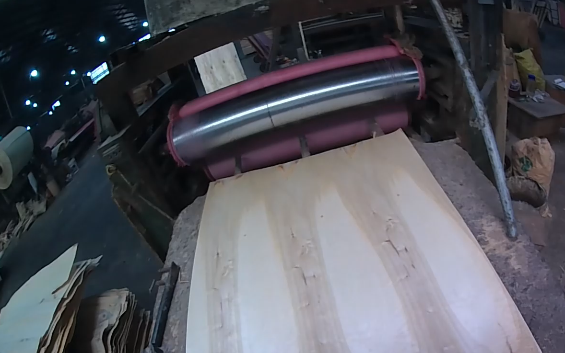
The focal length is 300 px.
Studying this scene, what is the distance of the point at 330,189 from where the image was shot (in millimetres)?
1057

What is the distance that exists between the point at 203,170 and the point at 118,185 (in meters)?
0.57

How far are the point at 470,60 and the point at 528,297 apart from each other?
871mm

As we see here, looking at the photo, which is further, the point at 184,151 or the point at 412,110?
the point at 412,110

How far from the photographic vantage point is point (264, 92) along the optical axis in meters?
1.25

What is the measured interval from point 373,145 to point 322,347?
83.1 cm

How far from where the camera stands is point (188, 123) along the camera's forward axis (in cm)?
126.0

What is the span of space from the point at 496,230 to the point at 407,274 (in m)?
0.33

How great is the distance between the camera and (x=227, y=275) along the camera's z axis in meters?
0.89

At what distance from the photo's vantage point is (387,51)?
121.3 centimetres

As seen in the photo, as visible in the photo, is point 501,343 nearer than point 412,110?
Yes

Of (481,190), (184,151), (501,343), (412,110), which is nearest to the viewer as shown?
(501,343)

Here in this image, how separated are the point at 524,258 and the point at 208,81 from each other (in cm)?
488.5

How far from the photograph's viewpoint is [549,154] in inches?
50.15

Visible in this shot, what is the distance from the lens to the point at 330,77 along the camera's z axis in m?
1.17

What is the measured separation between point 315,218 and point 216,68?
4464 millimetres

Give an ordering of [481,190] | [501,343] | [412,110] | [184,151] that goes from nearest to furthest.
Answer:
[501,343] < [481,190] < [184,151] < [412,110]

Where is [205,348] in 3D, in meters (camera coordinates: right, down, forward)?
(-0.243, 0.454, 0.697)

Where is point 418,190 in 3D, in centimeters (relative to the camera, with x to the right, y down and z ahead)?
(44.7, 4.0, 90.2)

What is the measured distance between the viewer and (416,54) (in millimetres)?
1103

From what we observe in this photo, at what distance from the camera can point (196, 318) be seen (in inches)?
30.75

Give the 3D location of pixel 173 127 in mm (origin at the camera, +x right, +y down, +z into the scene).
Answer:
(-510, -230, 1276)

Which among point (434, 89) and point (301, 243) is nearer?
point (301, 243)
